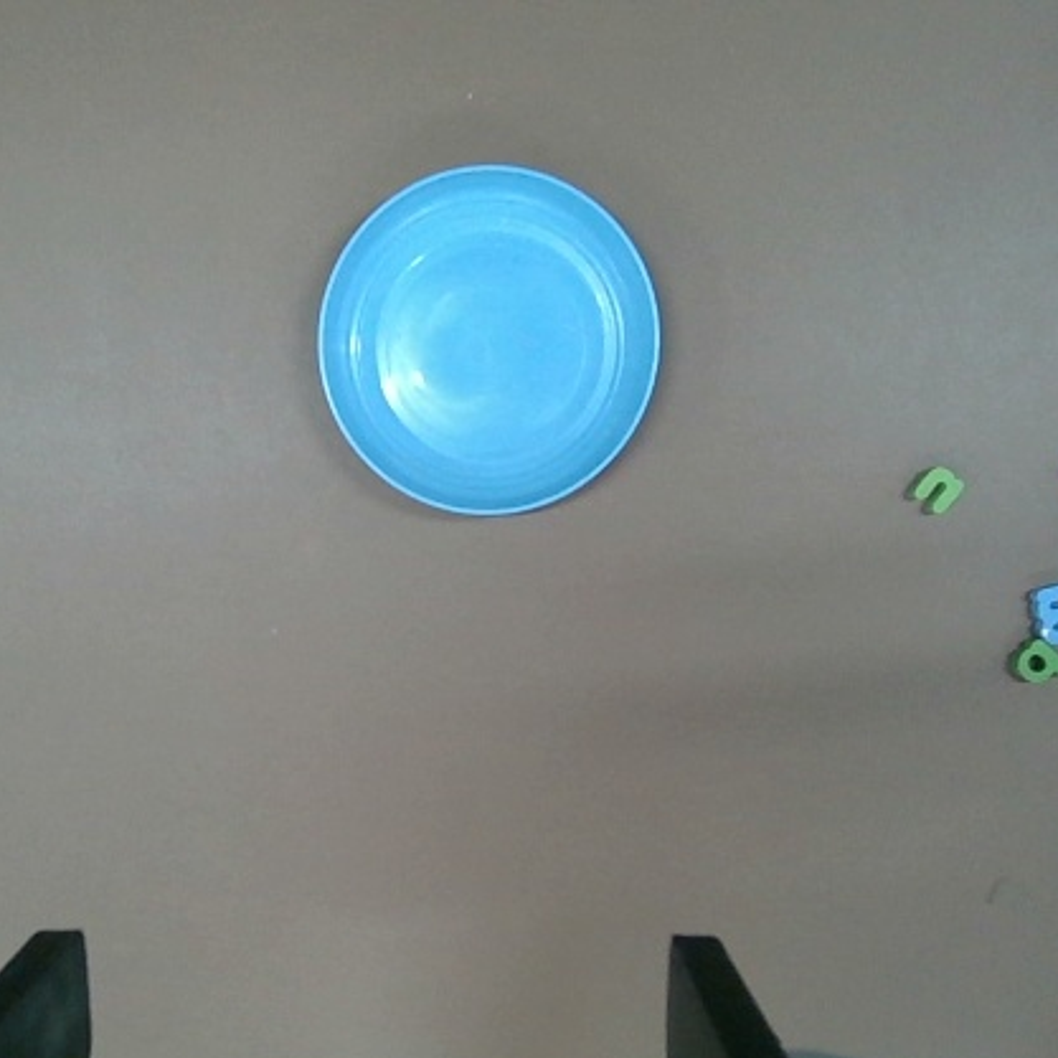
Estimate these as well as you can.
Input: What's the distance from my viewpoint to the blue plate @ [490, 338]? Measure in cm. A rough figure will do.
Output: I'd estimate 59 centimeters.
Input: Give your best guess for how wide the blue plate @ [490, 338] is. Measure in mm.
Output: Just about 200 millimeters.
